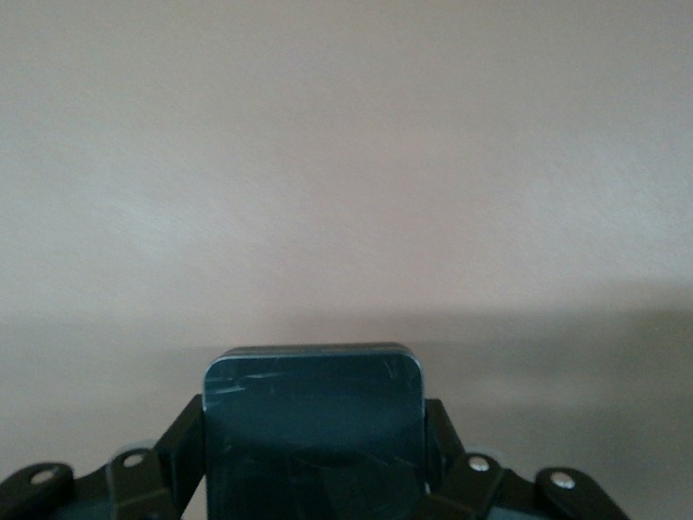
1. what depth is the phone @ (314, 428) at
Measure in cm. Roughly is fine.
14 centimetres.
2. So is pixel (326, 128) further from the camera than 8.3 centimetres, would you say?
Yes.
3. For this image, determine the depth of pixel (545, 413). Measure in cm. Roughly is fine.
19 centimetres.
